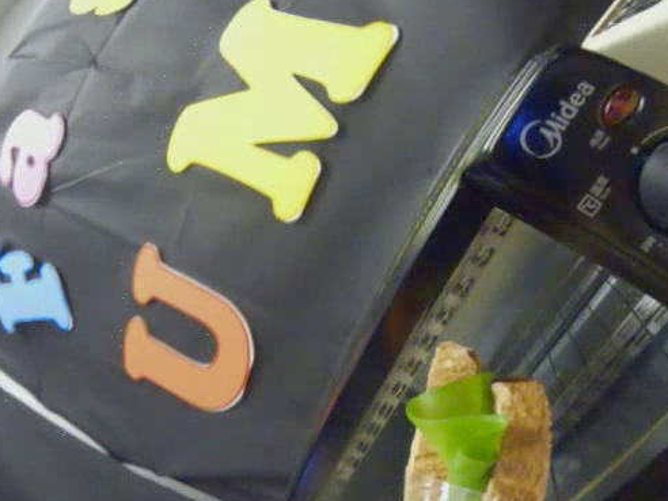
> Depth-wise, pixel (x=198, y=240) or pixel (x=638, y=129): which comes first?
pixel (x=638, y=129)
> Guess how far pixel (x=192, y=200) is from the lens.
68.3 cm
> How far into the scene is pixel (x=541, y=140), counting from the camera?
11.4 cm
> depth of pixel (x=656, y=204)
10.4 cm
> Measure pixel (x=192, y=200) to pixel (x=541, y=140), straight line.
64.1 cm
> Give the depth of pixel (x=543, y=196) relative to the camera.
11.7 cm
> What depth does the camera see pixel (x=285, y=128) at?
60.6 cm
